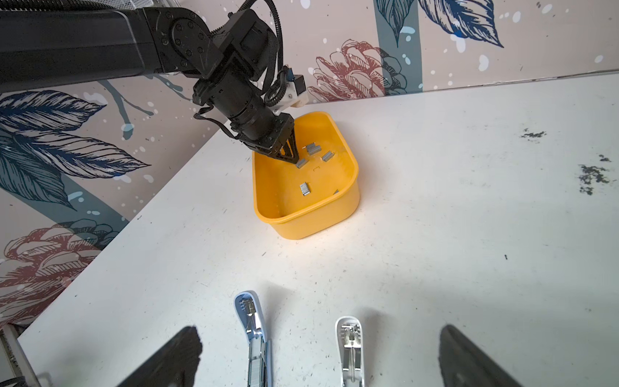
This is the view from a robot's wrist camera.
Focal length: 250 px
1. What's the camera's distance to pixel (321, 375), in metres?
Its depth is about 0.253m.
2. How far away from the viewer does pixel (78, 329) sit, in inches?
Looks like 17.1in.
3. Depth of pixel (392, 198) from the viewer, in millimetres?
About 366mm.
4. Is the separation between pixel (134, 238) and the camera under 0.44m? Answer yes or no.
No.
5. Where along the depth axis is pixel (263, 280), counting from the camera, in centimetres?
Close to 35.7cm.
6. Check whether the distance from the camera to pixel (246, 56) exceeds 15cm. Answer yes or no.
Yes.
